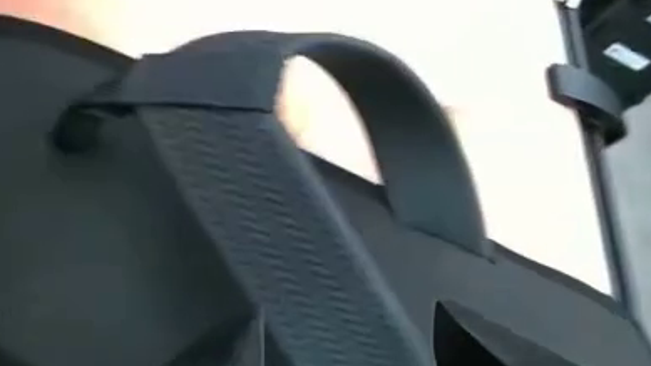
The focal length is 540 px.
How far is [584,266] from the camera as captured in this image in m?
0.251

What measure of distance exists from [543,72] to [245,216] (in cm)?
25.9

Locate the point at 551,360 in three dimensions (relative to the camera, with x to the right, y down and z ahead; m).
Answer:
(0.032, 0.025, 0.077)

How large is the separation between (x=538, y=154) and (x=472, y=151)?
0.147 feet

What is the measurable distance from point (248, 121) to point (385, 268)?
76 millimetres

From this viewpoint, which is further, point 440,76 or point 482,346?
point 440,76

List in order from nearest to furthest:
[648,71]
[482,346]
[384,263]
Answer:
1. [482,346]
2. [384,263]
3. [648,71]

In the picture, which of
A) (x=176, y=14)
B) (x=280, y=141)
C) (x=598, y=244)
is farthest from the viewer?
(x=598, y=244)

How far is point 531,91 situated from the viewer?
0.307 metres

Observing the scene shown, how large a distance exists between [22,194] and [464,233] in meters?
0.136

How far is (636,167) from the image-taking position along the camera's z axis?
2053 millimetres

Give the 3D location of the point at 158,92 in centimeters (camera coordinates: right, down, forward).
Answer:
(-3.7, -2.0, 11.8)

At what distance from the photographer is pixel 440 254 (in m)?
0.183

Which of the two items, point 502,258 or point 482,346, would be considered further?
point 502,258

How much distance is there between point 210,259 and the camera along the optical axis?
14.5 centimetres

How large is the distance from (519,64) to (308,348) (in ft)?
0.818

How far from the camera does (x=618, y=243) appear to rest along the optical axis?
0.271 m

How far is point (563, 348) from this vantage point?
18.5cm

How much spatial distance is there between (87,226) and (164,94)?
4.8cm

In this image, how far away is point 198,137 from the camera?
116 mm

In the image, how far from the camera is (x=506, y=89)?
0.973 feet

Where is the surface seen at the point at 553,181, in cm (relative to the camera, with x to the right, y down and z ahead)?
(11.3, 0.0, 27.4)

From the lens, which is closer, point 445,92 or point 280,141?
point 280,141
